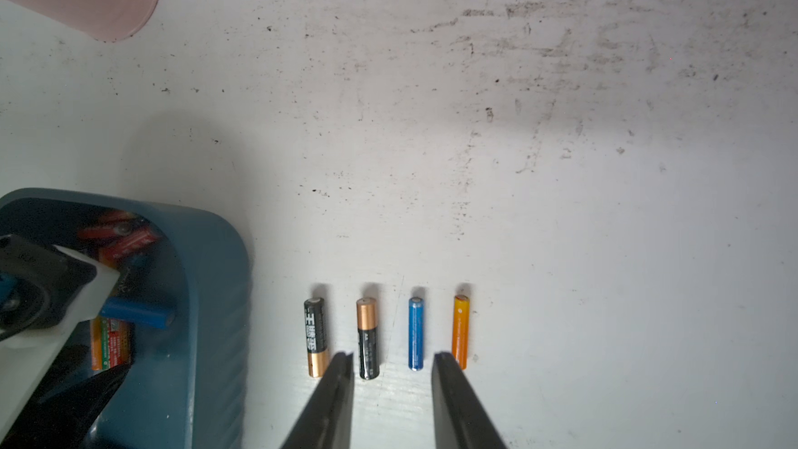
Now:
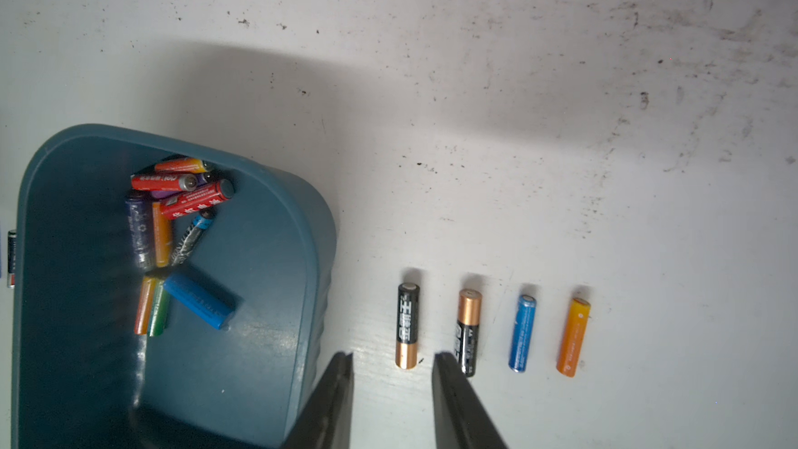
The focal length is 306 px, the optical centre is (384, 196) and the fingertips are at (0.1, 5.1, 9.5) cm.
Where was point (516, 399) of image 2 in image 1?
[422, 397]
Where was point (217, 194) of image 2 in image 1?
[146, 234]
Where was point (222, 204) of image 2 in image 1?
[155, 243]
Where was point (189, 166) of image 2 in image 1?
[121, 215]
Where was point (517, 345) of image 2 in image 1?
[411, 345]
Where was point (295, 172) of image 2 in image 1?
[214, 210]
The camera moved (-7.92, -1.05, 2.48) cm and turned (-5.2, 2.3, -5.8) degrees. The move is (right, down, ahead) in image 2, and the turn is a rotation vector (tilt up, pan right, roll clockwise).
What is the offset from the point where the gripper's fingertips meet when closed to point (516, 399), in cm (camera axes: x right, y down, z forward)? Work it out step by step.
Match in image 1: (422, 397)
Lens distortion: small
Corrected for the turn = (422, 397) rotated by (5.2, -2.3, 5.8) degrees = (390, 361)
Parallax in x = 390 - 516 = -126 px
Pixels from centre = 390 - 384 = 6 px
Depth = (focal length * move right - pixels from centre * move ahead) / parallax = (306 * (-7.92) - 6 * 2.48) / (-126) = (-2423.52 - 14.88) / (-126) = -2438.4 / (-126) = 19.4 cm
Right of the camera ~ 8.3 cm
Down from the camera ~ 12.1 cm
From the fingertips = (right, down, depth) - fingertips = (8.3, 12.1, 19.4) - (0.1, 5.1, 9.5) = (8.2, 7.0, 9.9) cm
Between the fingers? no
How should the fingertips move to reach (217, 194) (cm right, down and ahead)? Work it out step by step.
Match in image 1: (146, 234)
Lens distortion: small
Corrected for the turn = (146, 234) rotated by (5.2, -2.3, 5.8) degrees = (125, 181)
Parallax in x = 125 - 217 = -92 px
Pixels from centre = 125 - 384 = -259 px
Depth = (focal length * move right - pixels from centre * move ahead) / parallax = (306 * (-7.92) - (-259) * 2.48) / (-92) = (-2423.52 - (-642.32)) / (-92) = -1781.2 / (-92) = 19.4 cm
Right of the camera = (x - centre x) * depth / focal length = (217 - 384) * 19.4 / 306 = -10.6 cm
Down from the camera = (y - centre y) * depth / focal length = (194 - 196) * 19.4 / 306 = -0.1 cm
From the fingertips = (right, down, depth) - fingertips = (-10.6, -0.1, 19.4) - (0.1, 5.1, 9.5) = (-10.7, -5.2, 9.9) cm
Between the fingers? no
